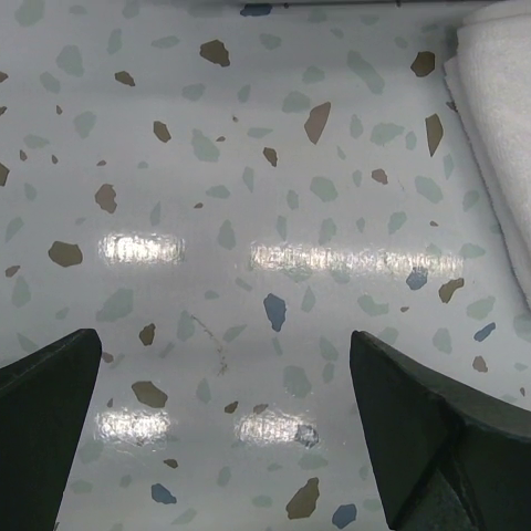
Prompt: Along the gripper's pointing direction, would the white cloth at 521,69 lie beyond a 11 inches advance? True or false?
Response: false

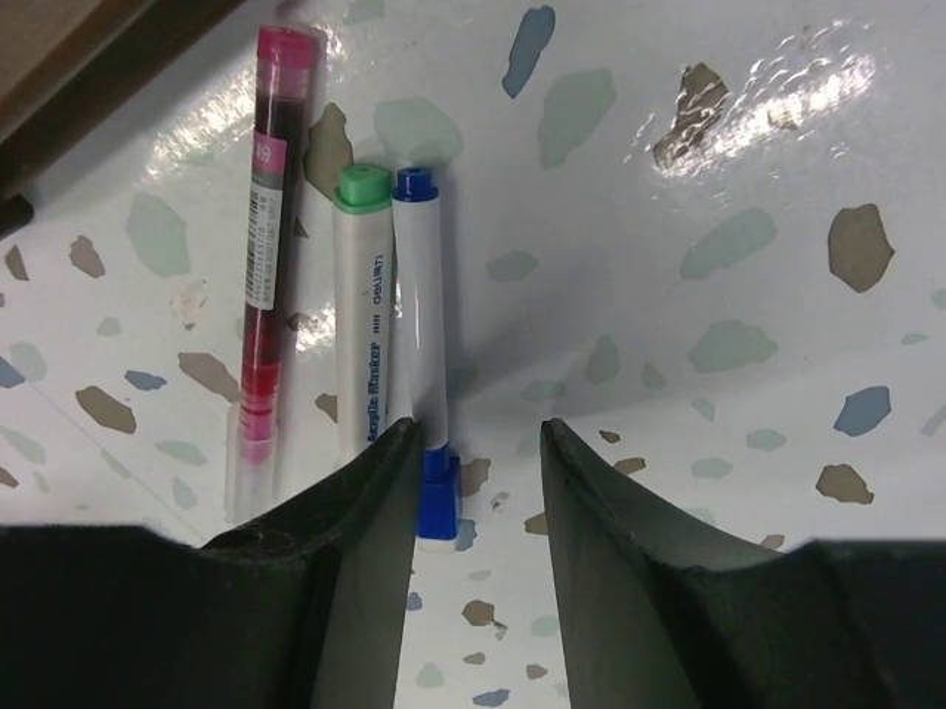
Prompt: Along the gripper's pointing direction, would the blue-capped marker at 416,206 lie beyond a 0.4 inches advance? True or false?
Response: true

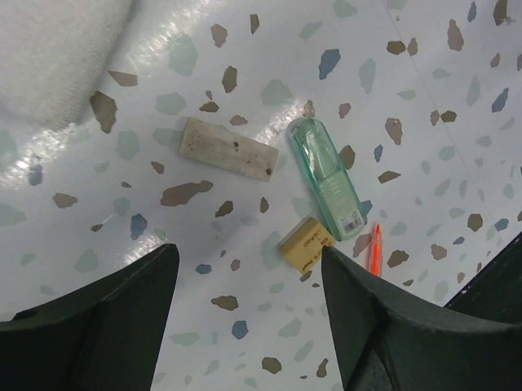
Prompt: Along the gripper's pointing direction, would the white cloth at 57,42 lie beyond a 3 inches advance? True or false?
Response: false

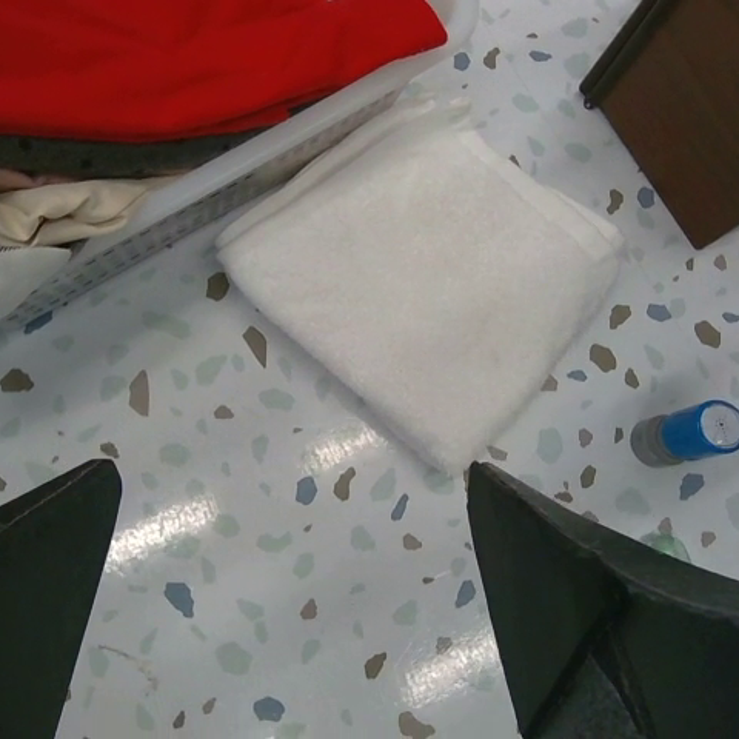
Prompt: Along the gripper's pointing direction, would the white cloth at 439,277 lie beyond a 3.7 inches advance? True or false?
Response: true

